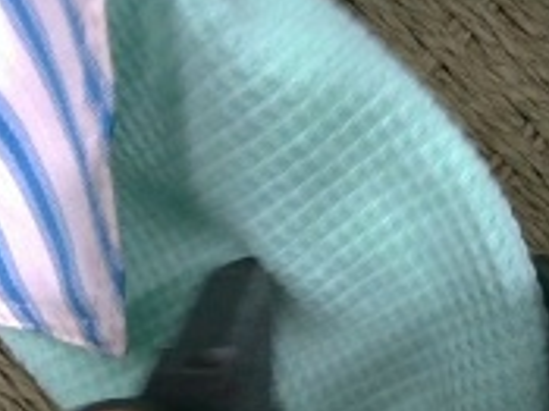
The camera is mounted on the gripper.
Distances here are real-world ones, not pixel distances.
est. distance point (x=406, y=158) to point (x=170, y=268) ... 1.9 inches
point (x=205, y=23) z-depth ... 4.0 inches
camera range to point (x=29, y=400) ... 5.9 inches
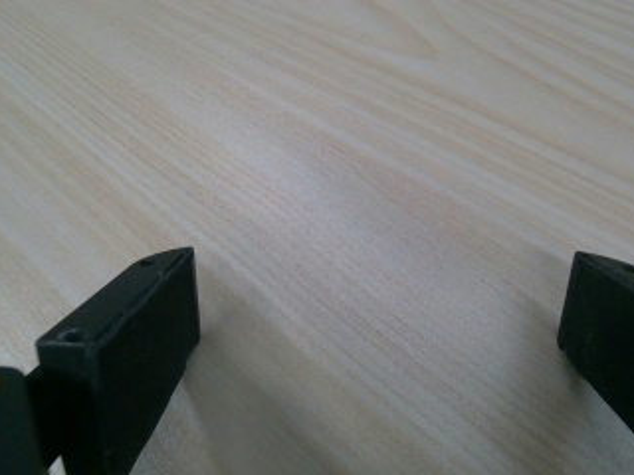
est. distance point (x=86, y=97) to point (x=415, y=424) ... 5.4 inches
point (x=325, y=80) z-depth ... 5.6 inches
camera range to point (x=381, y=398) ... 3.7 inches
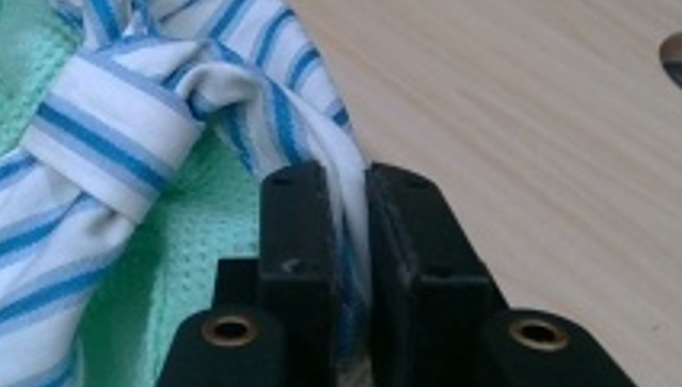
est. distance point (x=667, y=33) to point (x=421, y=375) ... 11.0 inches
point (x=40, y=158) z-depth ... 3.5 inches
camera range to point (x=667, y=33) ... 12.1 inches
